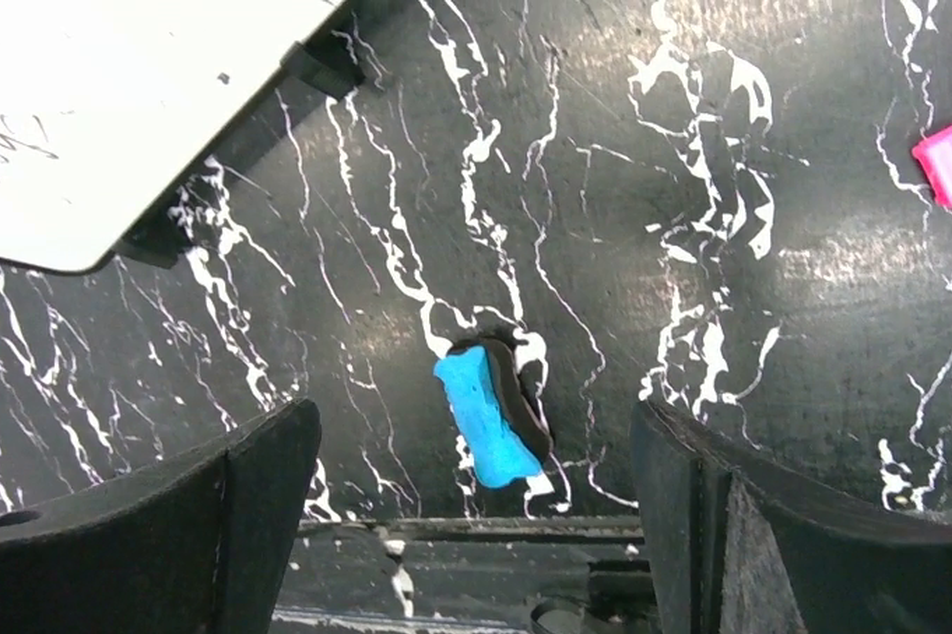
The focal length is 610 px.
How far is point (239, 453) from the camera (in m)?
0.103
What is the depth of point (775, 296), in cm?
25.5
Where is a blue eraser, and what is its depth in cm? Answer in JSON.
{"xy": [506, 461], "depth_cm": 29.9}
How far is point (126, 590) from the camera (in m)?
0.069
